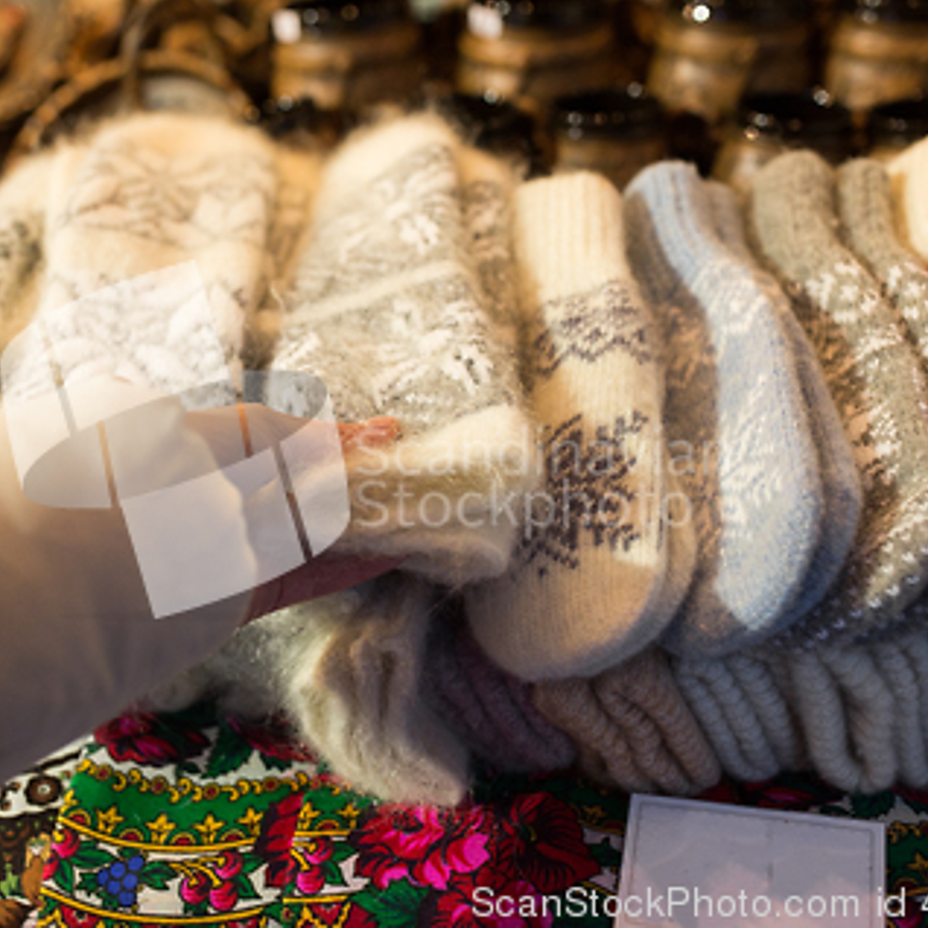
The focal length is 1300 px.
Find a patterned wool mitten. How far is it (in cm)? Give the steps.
Location: (585, 450)
Edges: (579, 672), (585, 176)
Apparent span = sqrt((585 - 579)^2 + (672 - 176)^2) = 496 px
Actual span: about 23.0 cm
Depth = focal length * actual span / apparent span = 1300 * 23.0 / 496 = 60.3 cm
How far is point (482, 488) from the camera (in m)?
0.555
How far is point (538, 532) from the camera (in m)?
0.596
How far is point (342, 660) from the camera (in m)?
0.578
